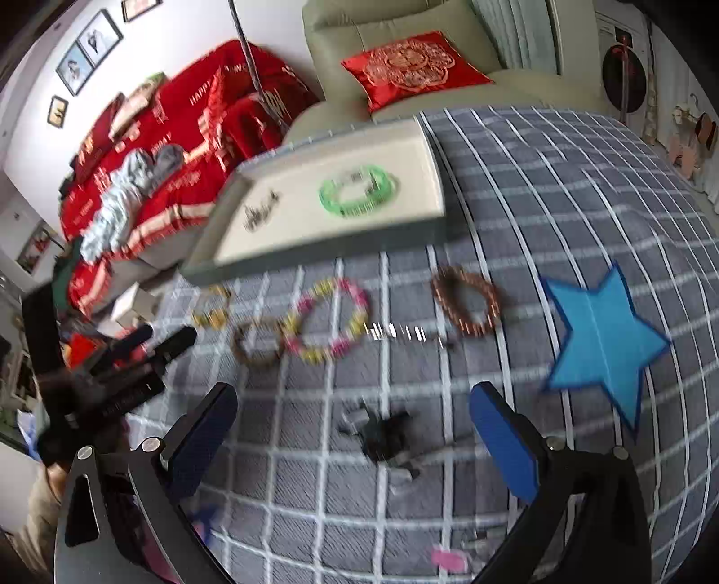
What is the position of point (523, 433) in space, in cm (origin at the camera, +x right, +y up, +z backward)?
(5.3, -3.9, -6.7)

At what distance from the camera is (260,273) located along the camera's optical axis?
26.8 centimetres

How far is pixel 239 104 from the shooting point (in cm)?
70.0

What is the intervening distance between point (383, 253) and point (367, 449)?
6.07 inches

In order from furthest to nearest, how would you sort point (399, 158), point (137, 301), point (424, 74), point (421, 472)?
point (137, 301) → point (424, 74) → point (399, 158) → point (421, 472)

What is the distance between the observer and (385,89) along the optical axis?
2.130ft

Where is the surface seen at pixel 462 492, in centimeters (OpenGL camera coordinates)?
(6.3, -10.6, -12.3)

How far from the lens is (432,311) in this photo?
0.620 feet

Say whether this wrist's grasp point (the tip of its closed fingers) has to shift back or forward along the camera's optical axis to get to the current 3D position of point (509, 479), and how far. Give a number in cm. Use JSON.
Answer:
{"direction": "back", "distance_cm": 6.5}

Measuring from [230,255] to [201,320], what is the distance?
0.089m

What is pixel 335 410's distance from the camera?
0.176 meters

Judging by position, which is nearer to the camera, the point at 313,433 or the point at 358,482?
the point at 358,482

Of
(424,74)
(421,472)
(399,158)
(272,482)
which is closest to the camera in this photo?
(421,472)

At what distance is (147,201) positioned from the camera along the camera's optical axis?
40.26 inches

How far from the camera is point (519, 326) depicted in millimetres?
160

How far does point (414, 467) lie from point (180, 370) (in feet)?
0.806

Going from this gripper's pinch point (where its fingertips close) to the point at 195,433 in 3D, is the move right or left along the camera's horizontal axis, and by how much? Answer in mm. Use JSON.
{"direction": "left", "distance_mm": 52}

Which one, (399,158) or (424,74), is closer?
(399,158)

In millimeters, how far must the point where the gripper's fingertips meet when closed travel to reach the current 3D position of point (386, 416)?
51

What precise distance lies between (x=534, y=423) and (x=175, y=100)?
6.141ft

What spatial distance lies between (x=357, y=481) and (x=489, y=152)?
349mm

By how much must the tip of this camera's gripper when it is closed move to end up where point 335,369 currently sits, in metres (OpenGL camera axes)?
(-0.013, -0.008, -0.062)

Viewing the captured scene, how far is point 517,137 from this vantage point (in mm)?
261

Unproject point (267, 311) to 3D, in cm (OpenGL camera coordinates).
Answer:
(-7.7, -0.5, -24.2)

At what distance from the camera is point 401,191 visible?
263mm

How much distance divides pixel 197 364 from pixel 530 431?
27.6 centimetres

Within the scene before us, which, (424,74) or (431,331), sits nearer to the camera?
(431,331)
